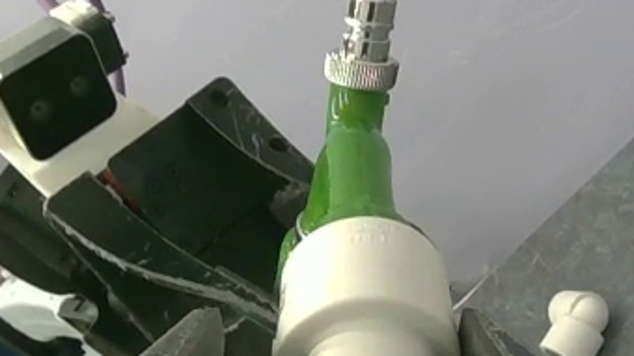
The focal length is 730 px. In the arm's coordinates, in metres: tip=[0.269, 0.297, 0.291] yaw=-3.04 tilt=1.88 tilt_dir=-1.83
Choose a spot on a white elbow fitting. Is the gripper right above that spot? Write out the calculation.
White elbow fitting: at (364, 355)
Where the gripper would land: (341, 323)
Gap right in the image ≈ 0.006 m
Gap up in the image ≈ -0.019 m
Image right, in the arm's axes = (cos(yaw), sin(yaw)) = (cos(-3.04), sin(-3.04)) = (-0.995, -0.101)
Image up, in the arm's axes = (-sin(yaw), cos(yaw)) = (0.101, -0.995)
Move = gap right * image right + gap up * image up = 0.006 * (-0.995, -0.101) + (-0.019) * (0.101, -0.995) = (-0.008, 0.018) m
New position = tip + move = (0.269, 0.297) + (-0.008, 0.018) = (0.261, 0.315) m
Distance to move = sqrt((-0.008)^2 + 0.018^2) = 0.01970 m
Lined up (within 0.02 m)? 0.01970 < 0.02, so yes
